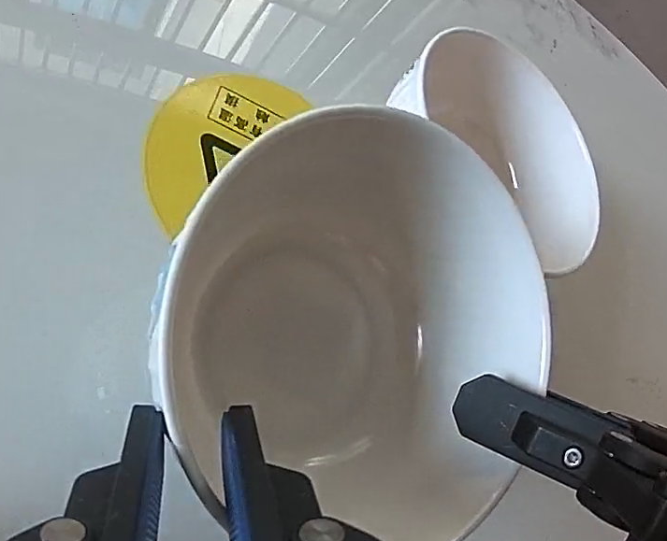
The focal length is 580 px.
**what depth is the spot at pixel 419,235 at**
0.174 meters.

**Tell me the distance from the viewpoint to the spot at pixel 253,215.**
0.154 meters.

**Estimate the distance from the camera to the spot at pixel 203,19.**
0.240 meters.

